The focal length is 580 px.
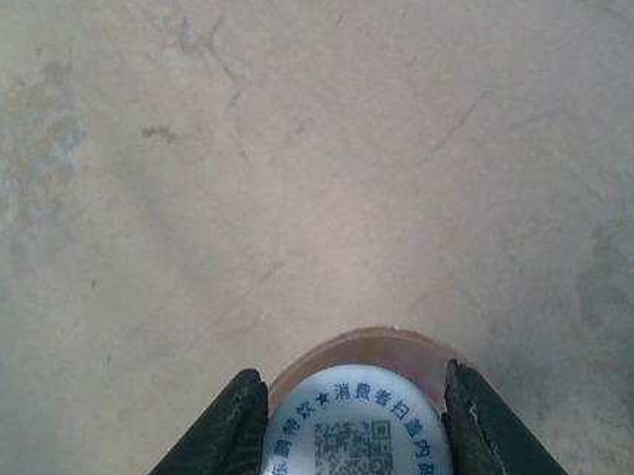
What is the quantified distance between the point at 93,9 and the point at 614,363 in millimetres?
385

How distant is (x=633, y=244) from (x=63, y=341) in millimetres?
290

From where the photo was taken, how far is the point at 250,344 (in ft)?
0.939

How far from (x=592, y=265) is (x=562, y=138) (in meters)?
0.075

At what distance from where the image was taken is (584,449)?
0.248 meters

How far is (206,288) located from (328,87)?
0.455 ft

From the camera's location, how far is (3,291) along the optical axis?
315mm

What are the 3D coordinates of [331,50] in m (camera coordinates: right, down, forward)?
(0.009, -0.117, 0.354)

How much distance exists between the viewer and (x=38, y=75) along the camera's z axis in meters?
0.376

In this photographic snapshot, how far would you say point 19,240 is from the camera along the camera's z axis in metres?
0.327

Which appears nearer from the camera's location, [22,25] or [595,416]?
[595,416]

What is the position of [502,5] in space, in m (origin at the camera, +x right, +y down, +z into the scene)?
(0.118, -0.148, 0.352)

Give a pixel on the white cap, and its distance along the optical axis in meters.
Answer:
[356, 463], 0.081 meters

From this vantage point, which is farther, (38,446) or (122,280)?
(122,280)

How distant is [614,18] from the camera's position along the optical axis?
33.7 cm

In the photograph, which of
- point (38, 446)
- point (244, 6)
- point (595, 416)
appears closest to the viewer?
point (595, 416)

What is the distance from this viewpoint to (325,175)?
31.8 centimetres

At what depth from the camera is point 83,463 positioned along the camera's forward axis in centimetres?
27.4
